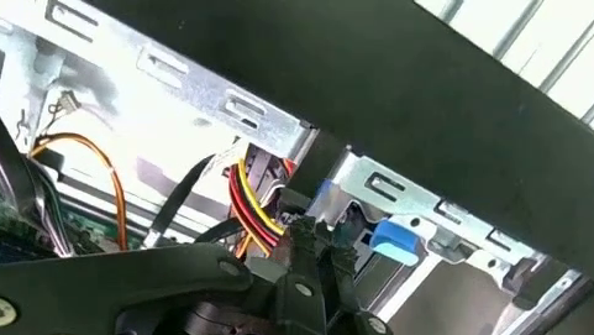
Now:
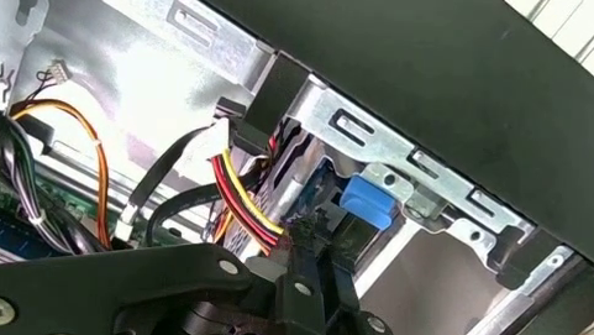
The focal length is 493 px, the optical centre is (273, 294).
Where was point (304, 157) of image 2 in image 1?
[329, 195]
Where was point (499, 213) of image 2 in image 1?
[515, 248]
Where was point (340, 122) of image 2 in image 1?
[374, 183]
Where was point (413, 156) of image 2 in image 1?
[439, 207]
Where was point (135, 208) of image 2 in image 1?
[157, 234]
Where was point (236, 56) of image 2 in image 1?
[281, 134]
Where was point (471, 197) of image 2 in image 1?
[490, 236]
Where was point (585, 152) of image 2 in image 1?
[592, 195]
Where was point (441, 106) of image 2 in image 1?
[465, 167]
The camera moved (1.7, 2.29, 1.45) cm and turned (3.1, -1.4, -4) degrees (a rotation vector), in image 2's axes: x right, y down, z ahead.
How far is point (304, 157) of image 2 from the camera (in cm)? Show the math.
Same point in image 1: (329, 195)
Lens distortion: small
With the camera's turn undone = (329, 195) rotated by (-3.1, 1.4, 4) degrees = (346, 227)
Disparity in y = 227 − 157 = 70 px
Pixels from centre = 227 − 294 = -67 px
Depth = (focal length × move down − pixels from centre × move ahead) ÷ disparity = (493 × 2.29 − (-67) × 1.45) ÷ 70 = (1128.97 − (-97.15)) ÷ 70 = 1226.12 ÷ 70 = 17.5 cm
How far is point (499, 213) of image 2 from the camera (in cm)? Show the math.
Same point in image 1: (515, 248)
Lens distortion: small
With the camera's turn undone = (515, 248) rotated by (-3.1, 1.4, 4) degrees = (531, 292)
Disparity in y = 292 − 213 = 79 px
Pixels from centre = 292 − 294 = -2 px
Depth = (focal length × move down − pixels from centre × move ahead) ÷ disparity = (493 × 2.29 − (-2) × 1.45) ÷ 79 = (1128.97 − (-2.9)) ÷ 79 = 1131.87 ÷ 79 = 14.3 cm
